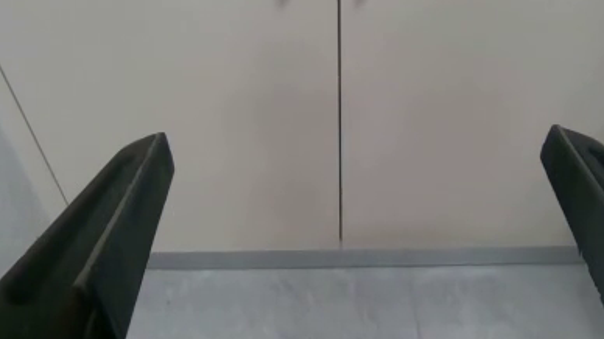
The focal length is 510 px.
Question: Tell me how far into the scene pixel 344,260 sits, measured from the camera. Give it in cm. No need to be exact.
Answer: 90 centimeters

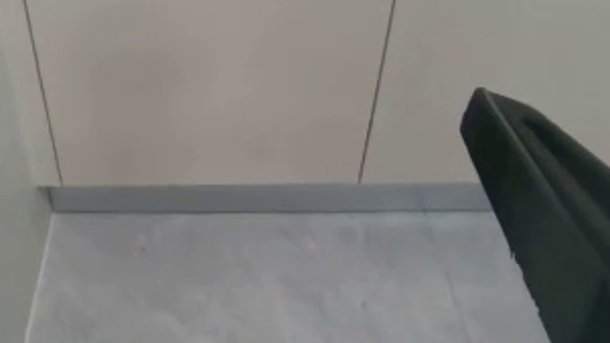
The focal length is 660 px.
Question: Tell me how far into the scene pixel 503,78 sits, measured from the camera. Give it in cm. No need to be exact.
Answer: 85 centimeters

